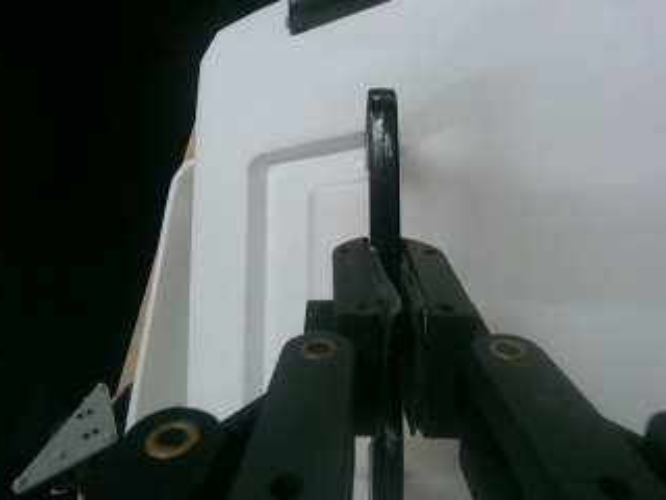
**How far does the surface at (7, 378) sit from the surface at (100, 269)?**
About 0.312 m.

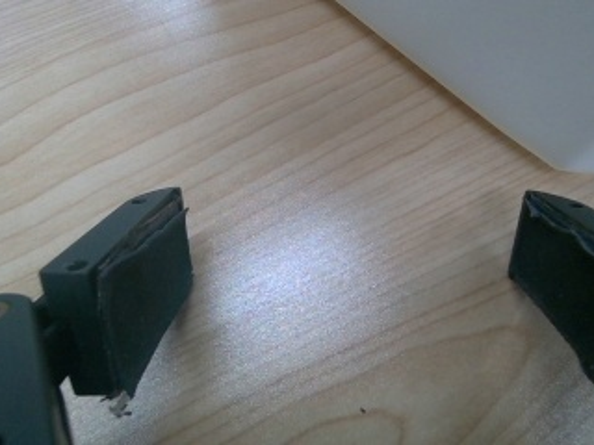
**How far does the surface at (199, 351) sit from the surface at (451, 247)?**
About 0.069 m.

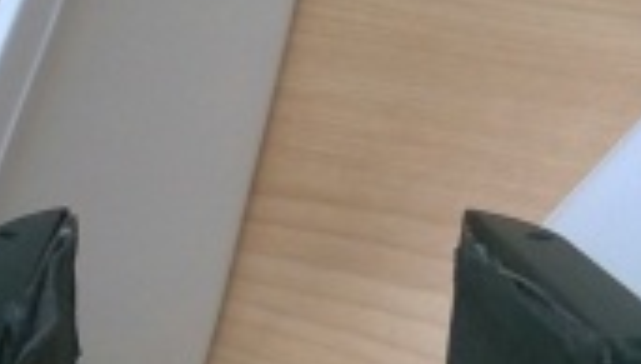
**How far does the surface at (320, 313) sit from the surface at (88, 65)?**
About 0.105 m.

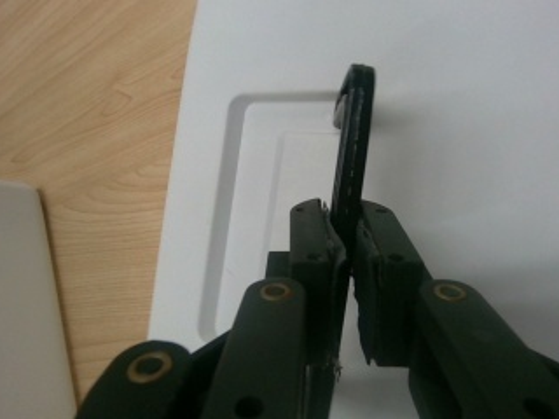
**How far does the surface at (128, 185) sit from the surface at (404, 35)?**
About 0.187 m.

